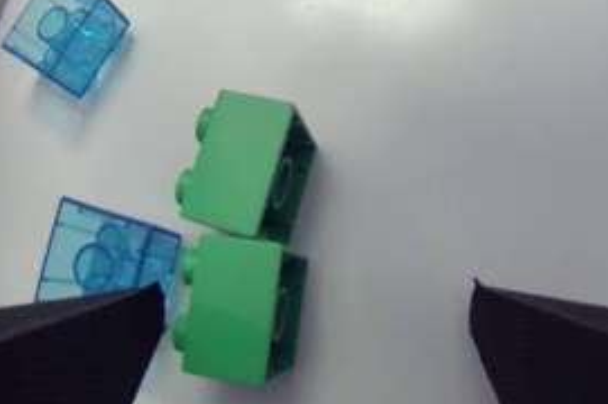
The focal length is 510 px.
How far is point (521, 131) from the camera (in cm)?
13.4
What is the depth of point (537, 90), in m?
0.136
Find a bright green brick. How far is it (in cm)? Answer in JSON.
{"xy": [243, 182], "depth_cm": 11.1}
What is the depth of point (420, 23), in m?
0.147
